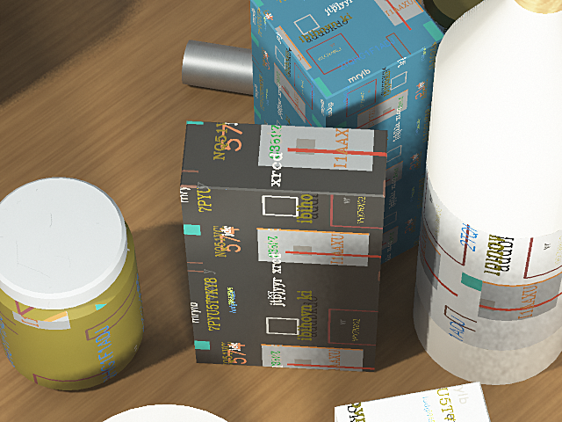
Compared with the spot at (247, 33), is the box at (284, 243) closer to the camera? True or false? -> true
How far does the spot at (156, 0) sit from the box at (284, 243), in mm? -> 298 millimetres
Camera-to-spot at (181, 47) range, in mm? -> 1264 millimetres
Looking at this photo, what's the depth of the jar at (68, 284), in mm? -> 1058 millimetres
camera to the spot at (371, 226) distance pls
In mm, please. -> 1016 millimetres
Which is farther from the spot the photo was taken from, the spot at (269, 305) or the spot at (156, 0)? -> the spot at (156, 0)
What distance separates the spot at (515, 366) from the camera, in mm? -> 1124 millimetres
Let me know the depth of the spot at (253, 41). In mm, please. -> 1069 millimetres
